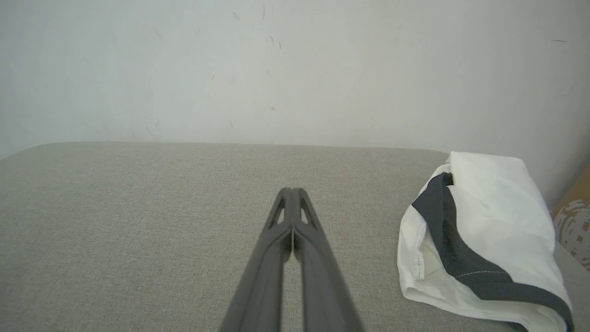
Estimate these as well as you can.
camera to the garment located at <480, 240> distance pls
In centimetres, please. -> 23.0 cm
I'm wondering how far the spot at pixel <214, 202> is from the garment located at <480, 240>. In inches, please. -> 12.6 in
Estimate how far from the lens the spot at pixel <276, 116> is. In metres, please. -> 0.636 m
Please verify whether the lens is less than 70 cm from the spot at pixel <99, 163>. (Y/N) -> Y
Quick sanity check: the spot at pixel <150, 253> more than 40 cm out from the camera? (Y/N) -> N
